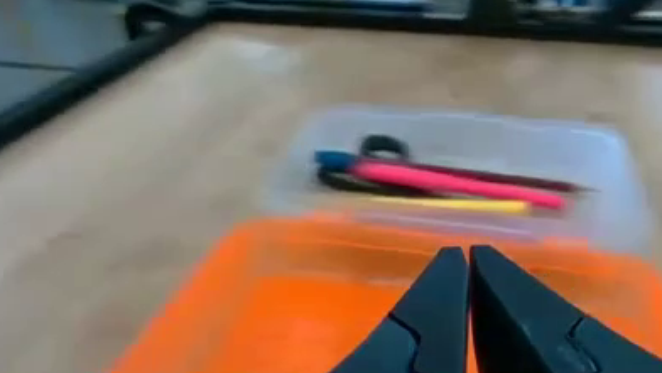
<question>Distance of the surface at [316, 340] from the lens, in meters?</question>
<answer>0.268</answer>
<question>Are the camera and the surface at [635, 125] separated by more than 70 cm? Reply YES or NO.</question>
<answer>NO</answer>
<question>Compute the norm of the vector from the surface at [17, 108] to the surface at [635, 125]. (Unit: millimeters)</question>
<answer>523</answer>
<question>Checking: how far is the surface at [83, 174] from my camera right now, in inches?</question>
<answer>16.7</answer>
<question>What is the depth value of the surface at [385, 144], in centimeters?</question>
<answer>39.1</answer>
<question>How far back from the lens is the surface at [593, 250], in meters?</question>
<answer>0.263</answer>
